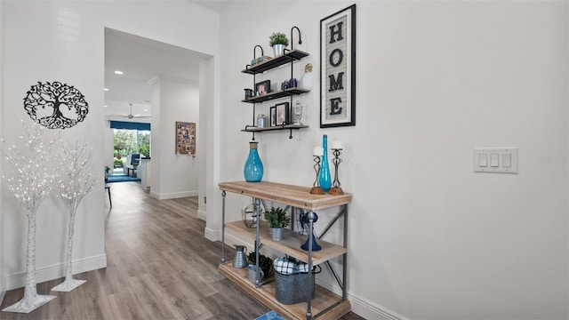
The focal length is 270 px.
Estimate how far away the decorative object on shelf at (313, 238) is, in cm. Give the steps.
Opposite edges: (312, 212), (313, 251)
Actual size ≈ 27.4 cm
Size in the image = √((313 - 312)² + (251 - 212)²) = 39 px
Distance from the camera = focal length × actual size / size in the image = 270 × 27.4 / 39 = 189.7 cm
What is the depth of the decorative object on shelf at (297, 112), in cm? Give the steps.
Opposite edges: (298, 100), (297, 124)
Actual size ≈ 20.8 cm
Size in the image = √((298 - 297)² + (124 - 100)²) = 24 px
Distance from the camera = focal length × actual size / size in the image = 270 × 20.8 / 24 = 234.0 cm
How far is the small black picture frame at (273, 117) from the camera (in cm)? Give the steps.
Opposite edges: (272, 106), (273, 126)
Actual size ≈ 18.5 cm
Size in the image = √((273 - 272)² + (126 - 106)²) = 20 px
Distance from the camera = focal length × actual size / size in the image = 270 × 18.5 / 20 = 249.8 cm
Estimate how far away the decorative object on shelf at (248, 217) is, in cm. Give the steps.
Opposite edges: (250, 203), (251, 228)
Actual size ≈ 23.0 cm
Size in the image = √((251 - 250)² + (228 - 203)²) = 25 px
Distance from the camera = focal length × actual size / size in the image = 270 × 23.0 / 25 = 248.4 cm
